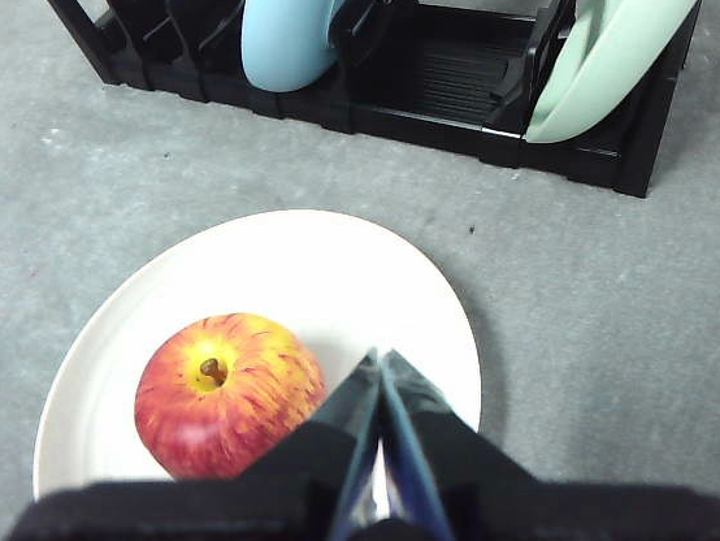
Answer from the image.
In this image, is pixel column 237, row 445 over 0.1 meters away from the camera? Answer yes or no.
yes
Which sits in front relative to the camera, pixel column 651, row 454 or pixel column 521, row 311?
pixel column 651, row 454
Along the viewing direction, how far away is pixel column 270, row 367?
0.22 meters
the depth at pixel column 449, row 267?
0.31 meters
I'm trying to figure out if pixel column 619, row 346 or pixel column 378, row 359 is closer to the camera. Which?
pixel column 378, row 359
